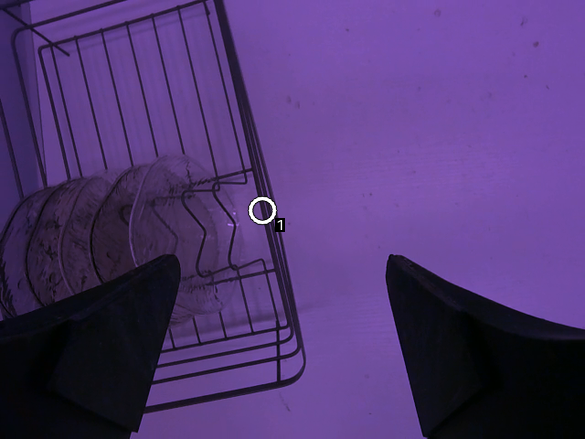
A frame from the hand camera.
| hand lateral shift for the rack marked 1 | left 1.2 inches |
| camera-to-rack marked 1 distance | 15.7 inches |
